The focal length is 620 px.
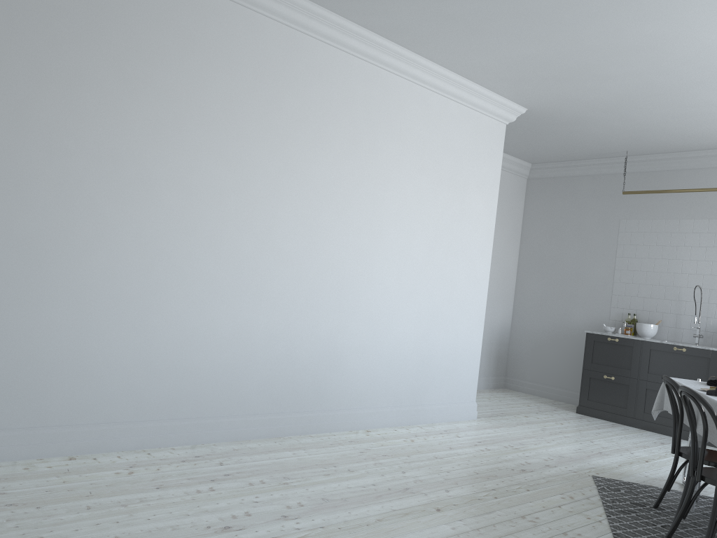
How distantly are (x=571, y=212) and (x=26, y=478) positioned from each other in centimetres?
747

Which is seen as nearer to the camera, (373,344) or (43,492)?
(43,492)

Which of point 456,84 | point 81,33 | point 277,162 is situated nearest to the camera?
point 81,33

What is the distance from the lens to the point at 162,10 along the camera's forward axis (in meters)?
4.09

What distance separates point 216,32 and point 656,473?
4.88 meters

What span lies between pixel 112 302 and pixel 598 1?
3794mm

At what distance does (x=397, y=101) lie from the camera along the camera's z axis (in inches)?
219

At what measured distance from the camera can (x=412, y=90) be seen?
5680mm

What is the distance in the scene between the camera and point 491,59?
541 cm

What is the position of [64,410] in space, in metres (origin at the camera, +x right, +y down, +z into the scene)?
(-1.81, 0.87, 3.82)

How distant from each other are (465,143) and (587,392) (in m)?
3.57

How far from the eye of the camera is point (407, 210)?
573 centimetres

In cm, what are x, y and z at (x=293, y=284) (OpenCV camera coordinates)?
(-51, 12, 492)

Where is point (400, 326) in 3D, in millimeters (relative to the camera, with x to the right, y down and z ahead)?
(386, 528, 5748)

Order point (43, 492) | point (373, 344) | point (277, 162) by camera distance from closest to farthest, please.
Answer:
1. point (43, 492)
2. point (277, 162)
3. point (373, 344)

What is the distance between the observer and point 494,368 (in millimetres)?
9076

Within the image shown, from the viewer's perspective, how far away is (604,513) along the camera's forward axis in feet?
12.9

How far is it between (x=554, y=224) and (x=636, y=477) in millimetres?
4667

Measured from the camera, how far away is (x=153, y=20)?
13.3 ft

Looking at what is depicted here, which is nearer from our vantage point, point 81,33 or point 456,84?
point 81,33

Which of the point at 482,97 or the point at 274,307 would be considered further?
the point at 482,97

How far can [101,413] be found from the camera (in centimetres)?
397

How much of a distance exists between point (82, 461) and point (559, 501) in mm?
3018
